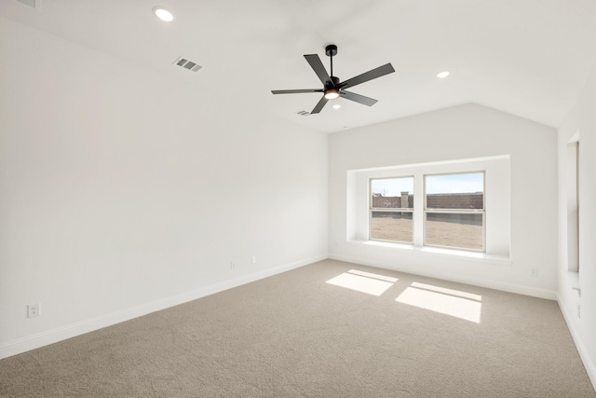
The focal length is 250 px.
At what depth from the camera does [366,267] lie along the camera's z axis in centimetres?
545

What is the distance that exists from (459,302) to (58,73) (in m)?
5.54

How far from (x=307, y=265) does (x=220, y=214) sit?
8.01ft

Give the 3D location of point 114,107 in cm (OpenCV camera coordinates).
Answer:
(-215, -107, 297)

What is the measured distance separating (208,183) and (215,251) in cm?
106

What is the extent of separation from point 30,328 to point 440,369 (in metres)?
3.80

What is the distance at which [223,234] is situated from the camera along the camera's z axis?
407 centimetres

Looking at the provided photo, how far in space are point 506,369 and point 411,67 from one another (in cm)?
319

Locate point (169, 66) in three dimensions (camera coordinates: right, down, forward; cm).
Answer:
(-161, -165, 318)

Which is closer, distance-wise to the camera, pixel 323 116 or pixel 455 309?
pixel 455 309

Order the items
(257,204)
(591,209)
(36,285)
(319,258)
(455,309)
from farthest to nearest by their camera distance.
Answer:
(319,258)
(257,204)
(455,309)
(36,285)
(591,209)

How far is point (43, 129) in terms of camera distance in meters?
2.53

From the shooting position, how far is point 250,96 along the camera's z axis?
4.02 meters

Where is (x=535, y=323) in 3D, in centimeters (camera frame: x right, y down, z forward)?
(275, 144, 295)

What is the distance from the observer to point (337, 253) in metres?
6.10

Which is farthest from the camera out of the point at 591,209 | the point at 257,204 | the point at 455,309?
the point at 257,204

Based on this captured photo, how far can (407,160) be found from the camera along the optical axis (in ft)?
16.5

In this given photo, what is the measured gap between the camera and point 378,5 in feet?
6.81

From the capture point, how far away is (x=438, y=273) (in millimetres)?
4660

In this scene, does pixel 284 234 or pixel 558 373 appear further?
pixel 284 234

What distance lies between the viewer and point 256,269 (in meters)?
4.60

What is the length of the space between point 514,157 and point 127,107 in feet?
18.0

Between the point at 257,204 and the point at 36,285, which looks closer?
the point at 36,285
